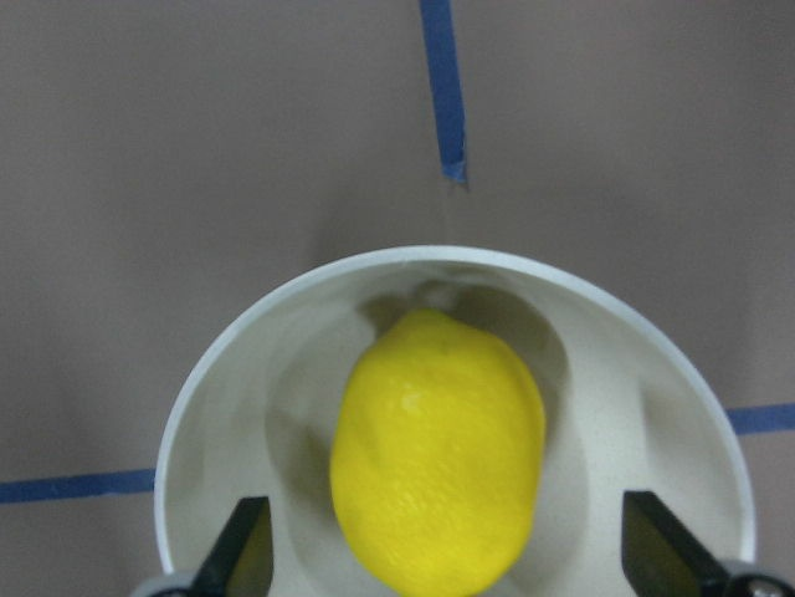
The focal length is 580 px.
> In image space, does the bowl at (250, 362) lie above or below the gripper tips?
above
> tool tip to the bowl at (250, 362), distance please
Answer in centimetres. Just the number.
6.7
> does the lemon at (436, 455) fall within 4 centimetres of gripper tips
yes
